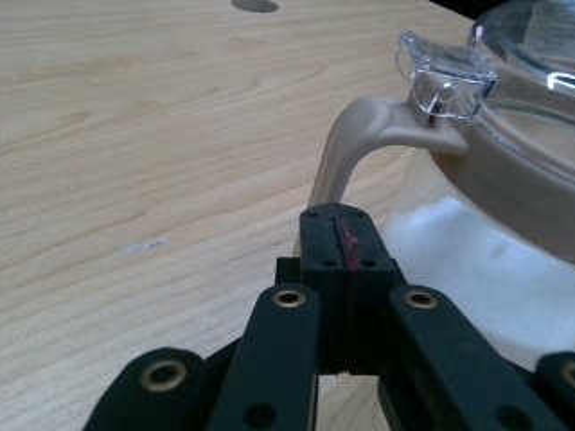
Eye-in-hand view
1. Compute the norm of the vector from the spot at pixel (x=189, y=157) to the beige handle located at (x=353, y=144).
about 151 mm
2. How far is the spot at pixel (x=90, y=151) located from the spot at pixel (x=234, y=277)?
about 111 mm
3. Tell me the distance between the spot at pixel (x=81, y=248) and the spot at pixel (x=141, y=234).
about 24 mm
